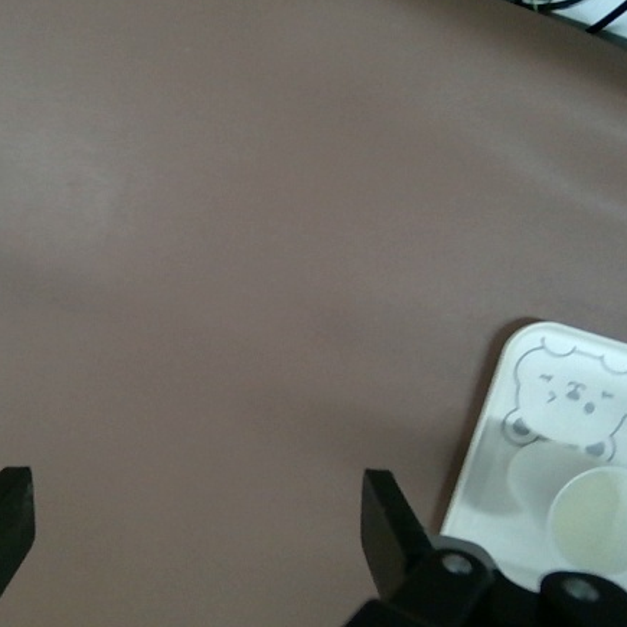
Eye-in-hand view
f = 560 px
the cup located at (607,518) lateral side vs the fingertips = right
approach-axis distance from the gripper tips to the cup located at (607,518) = 196 mm
